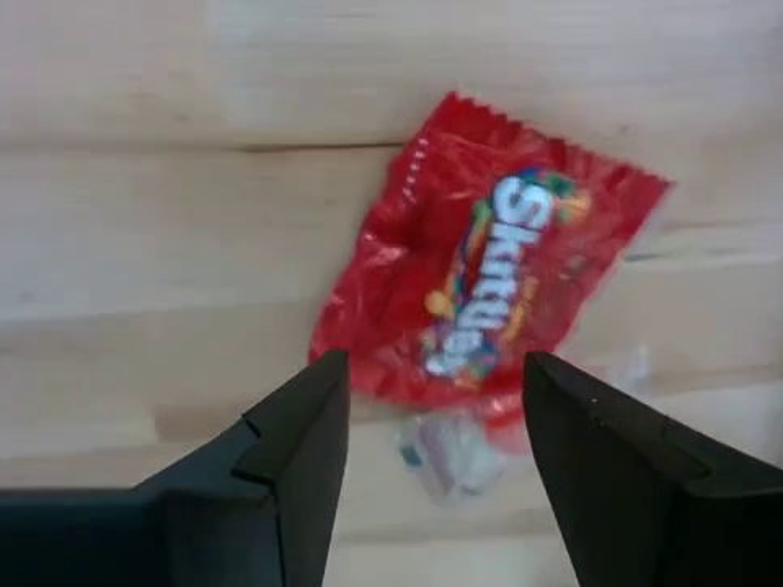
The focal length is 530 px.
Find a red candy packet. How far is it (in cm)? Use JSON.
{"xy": [506, 217], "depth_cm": 12.6}
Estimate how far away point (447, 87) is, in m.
0.121
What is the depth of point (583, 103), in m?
0.125
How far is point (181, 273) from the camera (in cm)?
13.5
